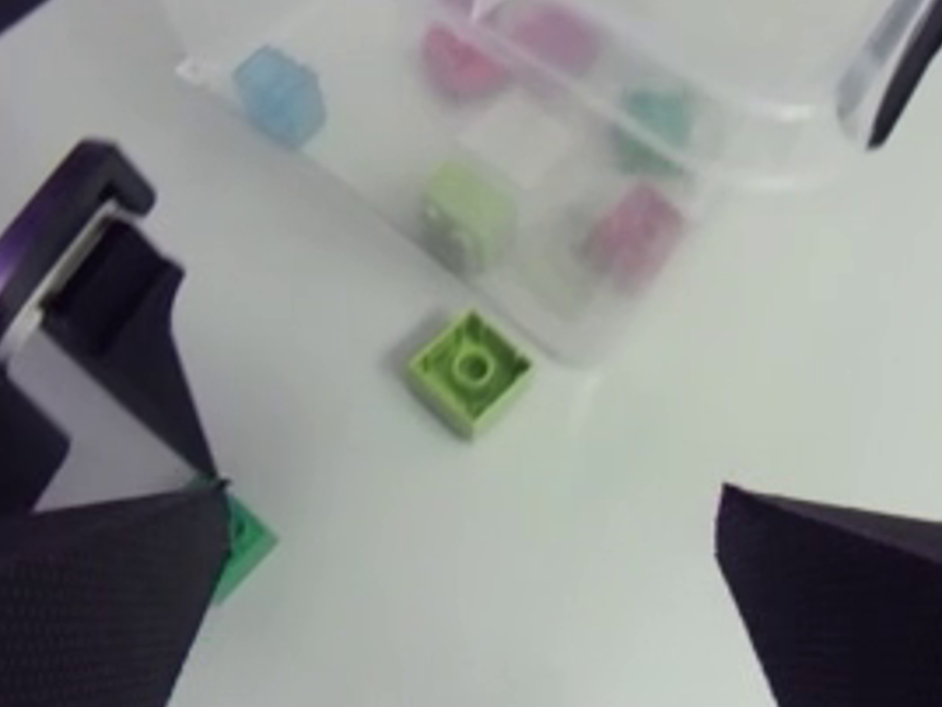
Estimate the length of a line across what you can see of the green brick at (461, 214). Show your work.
Physical span ≈ 3.4 cm
Edge pixels: (430, 183), (502, 255)
Span in pixels = √((502 − 430)² + (255 − 183)²) = 102 px
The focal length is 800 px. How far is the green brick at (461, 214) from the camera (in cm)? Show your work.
Distance from the camera = focal length × physical span / span in pixels = 800 × 3.4 / 102 = 26.7 cm
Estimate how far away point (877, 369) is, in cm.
30.3
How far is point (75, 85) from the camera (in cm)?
34.7
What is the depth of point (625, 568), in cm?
26.1
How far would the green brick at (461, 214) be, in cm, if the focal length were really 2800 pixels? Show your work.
Distance from the camera = focal length × physical span / span in pixels = 2800 × 3.4 / 102 = 93.3 cm
